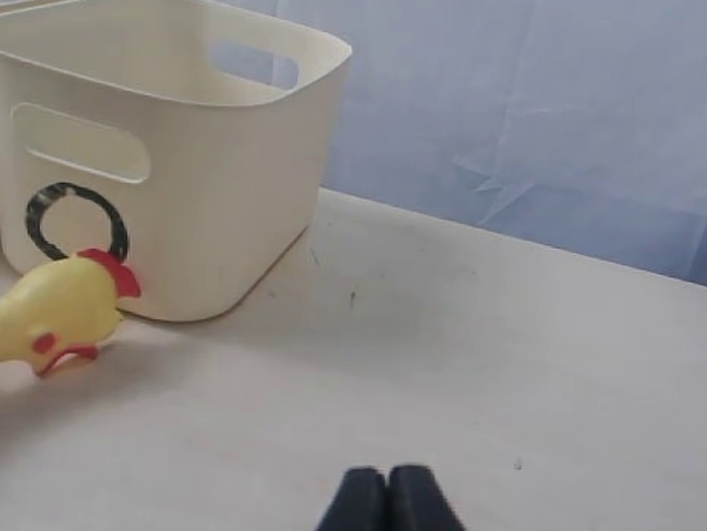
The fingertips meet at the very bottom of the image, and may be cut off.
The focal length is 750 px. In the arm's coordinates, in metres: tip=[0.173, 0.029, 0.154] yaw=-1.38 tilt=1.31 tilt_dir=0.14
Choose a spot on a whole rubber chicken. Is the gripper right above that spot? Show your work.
Whole rubber chicken: at (57, 312)
Where the gripper would land: below the image
Error right in the image ≈ -0.135 m
Error up in the image ≈ 0.234 m
Image right, in the arm's axes = (cos(yaw), sin(yaw)) = (cos(-1.38), sin(-1.38)) = (0.190, -0.982)
Image up, in the arm's axes = (-sin(yaw), cos(yaw)) = (0.982, 0.190)
Move = error right × image right + error up × image up = -0.135 × (0.190, -0.982) + 0.234 × (0.982, 0.190) = (0.204, 0.177) m
Goal = tip + move = (0.173, 0.029) + (0.204, 0.177) = (0.377, 0.206) m
Distance to move = √(0.204² + 0.177²) = 0.270 m
Lined up (within 0.02 m)? 0.270 ≥ 0.02, so no
